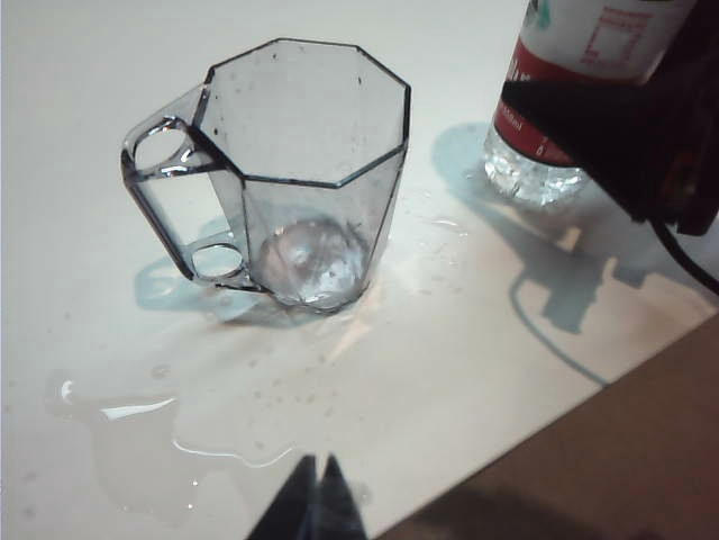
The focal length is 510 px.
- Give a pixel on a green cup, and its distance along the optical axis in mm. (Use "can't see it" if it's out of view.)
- can't see it
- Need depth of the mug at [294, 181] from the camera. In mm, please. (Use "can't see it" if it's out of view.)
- 167 millimetres.
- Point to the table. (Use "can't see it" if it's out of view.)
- [472, 338]
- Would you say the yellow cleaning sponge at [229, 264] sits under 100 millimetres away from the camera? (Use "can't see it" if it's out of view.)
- can't see it
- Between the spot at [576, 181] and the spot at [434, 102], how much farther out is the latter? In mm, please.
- 66 millimetres.
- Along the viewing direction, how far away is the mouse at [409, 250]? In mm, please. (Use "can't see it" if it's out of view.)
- can't see it
